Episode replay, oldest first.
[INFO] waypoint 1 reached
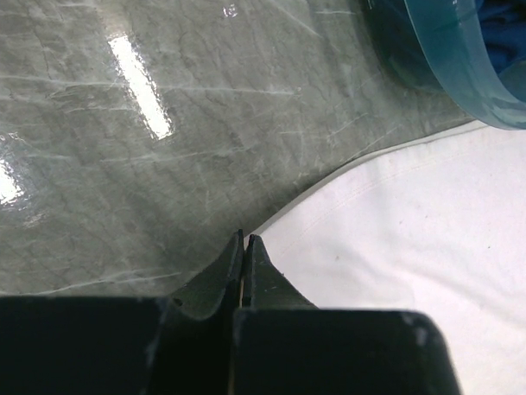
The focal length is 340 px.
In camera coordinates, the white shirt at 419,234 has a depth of 28.0cm.
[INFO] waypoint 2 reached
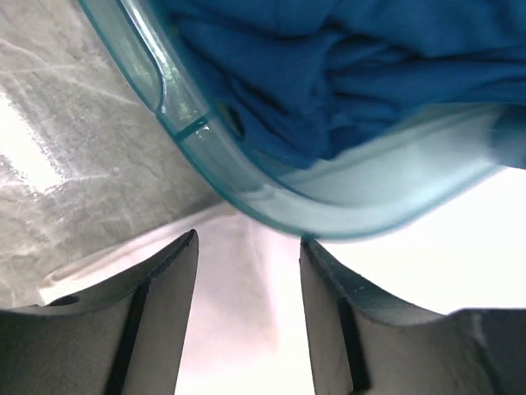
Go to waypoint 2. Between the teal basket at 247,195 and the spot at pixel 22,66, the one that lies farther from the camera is the spot at pixel 22,66.
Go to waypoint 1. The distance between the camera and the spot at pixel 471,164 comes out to 29.7cm.
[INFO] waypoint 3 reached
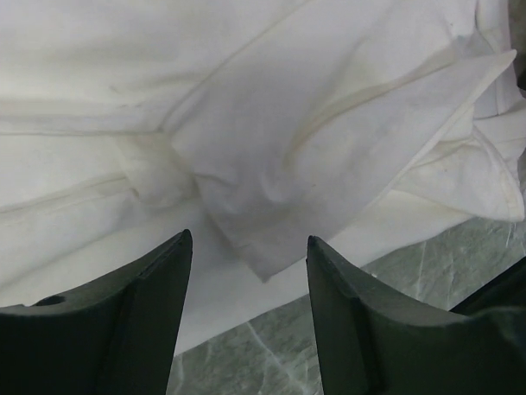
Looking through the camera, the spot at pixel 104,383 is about 7.1cm away.
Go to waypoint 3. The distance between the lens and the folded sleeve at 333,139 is 18.4cm.
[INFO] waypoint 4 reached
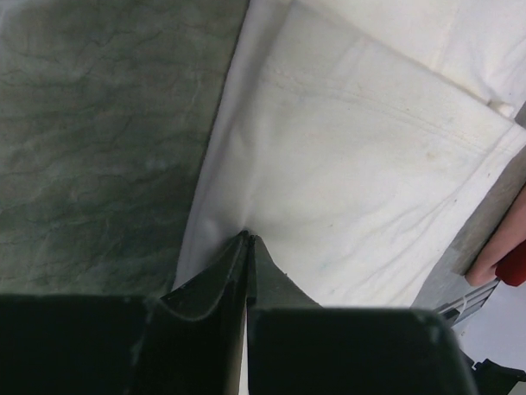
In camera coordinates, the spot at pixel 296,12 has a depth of 10.9cm.
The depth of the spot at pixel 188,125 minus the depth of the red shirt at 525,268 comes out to -30.0cm.
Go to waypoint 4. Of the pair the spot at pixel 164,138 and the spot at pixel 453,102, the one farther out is the spot at pixel 453,102.
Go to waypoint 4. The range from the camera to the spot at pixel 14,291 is 10.6cm.
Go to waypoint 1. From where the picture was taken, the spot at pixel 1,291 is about 16.3cm away.
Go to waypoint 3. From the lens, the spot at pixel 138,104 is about 15.5cm away.
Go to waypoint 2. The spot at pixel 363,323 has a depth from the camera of 6.0cm.
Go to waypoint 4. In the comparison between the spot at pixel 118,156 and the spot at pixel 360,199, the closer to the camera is the spot at pixel 118,156.
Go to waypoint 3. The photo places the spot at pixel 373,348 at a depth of 6.1cm.
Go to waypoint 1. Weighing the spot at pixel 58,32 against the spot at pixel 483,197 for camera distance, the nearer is the spot at pixel 58,32.
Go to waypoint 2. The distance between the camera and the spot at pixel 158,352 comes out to 9.6cm.
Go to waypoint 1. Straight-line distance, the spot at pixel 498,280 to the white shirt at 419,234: 14.8cm.
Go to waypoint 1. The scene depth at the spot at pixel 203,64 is 18.5cm.
